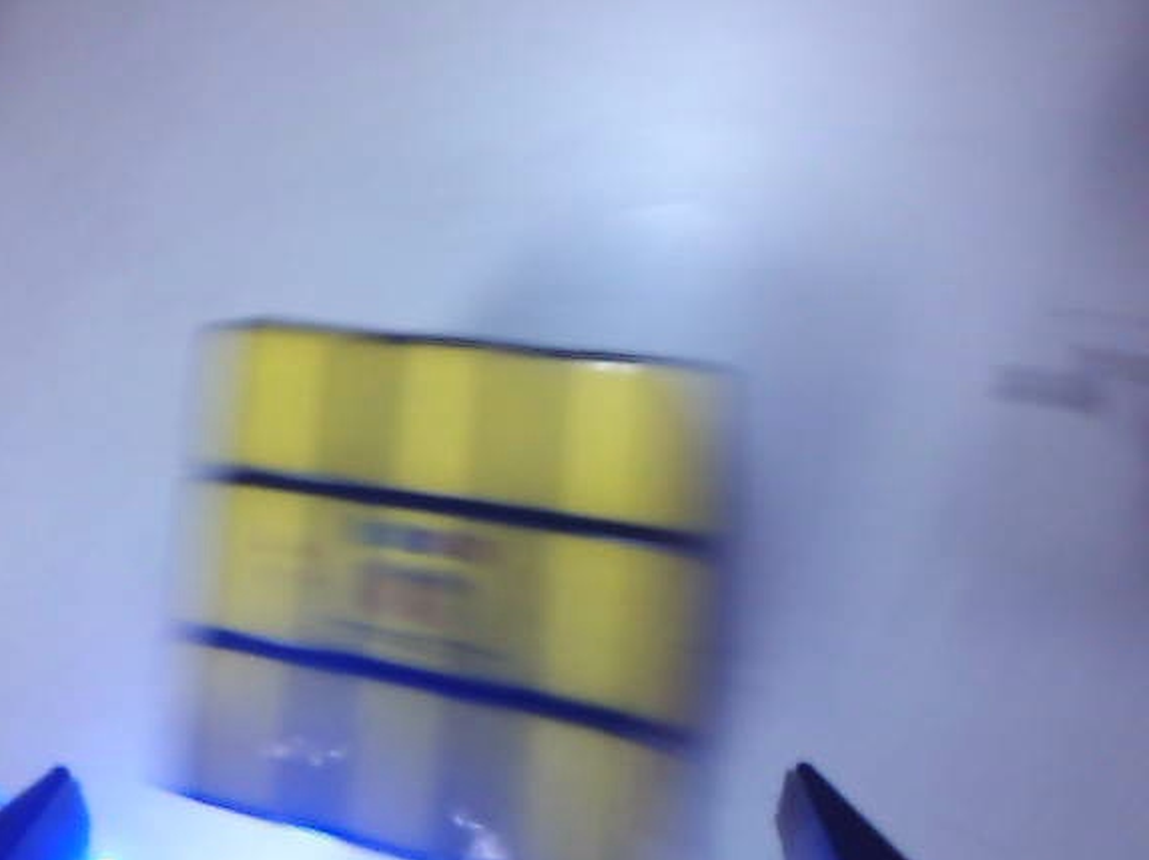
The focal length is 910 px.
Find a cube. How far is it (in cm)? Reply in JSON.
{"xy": [448, 612], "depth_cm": 10.3}
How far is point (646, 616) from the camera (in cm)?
9.7
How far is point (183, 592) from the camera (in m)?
0.176
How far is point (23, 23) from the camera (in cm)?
20.1
